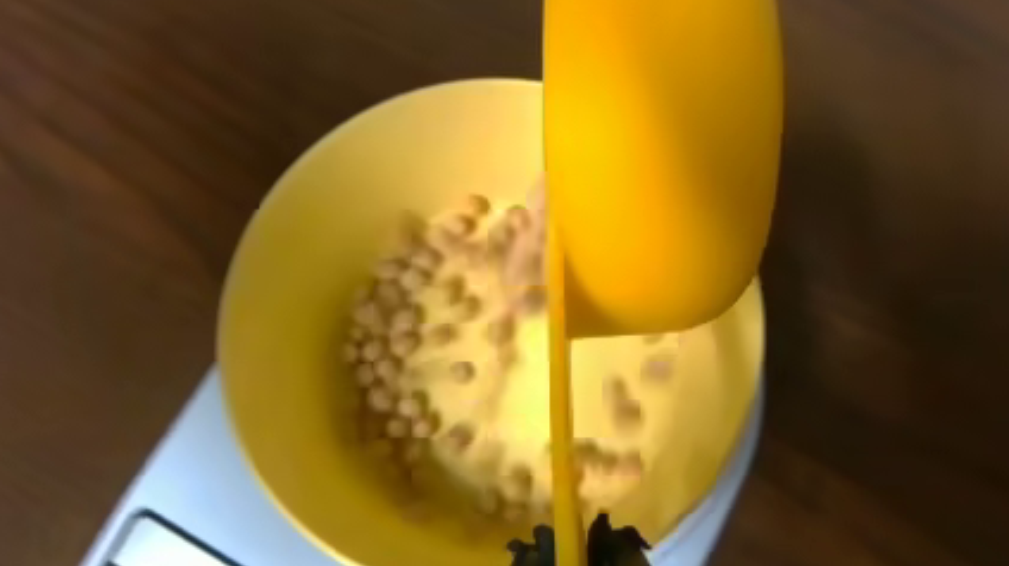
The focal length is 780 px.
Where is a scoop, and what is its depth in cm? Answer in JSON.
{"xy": [662, 32], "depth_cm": 9.4}
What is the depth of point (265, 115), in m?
0.284
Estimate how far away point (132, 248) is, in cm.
26.7
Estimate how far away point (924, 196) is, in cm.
27.3
